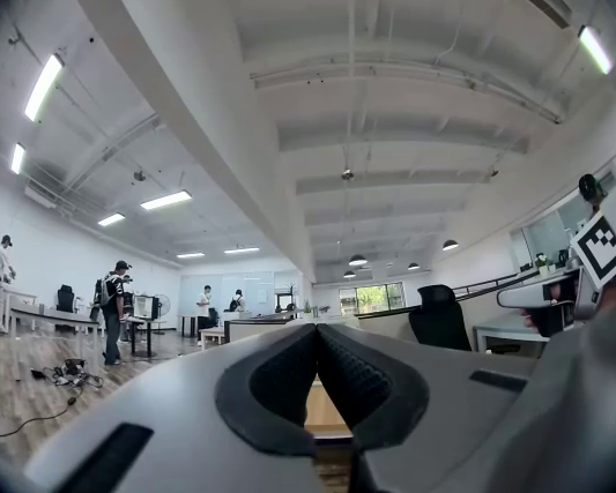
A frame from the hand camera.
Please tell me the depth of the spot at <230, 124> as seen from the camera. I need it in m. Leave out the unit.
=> 1.182
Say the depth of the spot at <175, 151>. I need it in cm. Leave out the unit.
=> 239.7
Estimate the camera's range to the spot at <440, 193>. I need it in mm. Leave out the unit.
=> 4030
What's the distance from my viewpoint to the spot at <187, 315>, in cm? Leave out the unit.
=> 488.6
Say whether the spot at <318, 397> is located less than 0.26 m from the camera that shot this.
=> nope
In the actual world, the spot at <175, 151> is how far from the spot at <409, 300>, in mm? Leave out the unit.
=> 7715
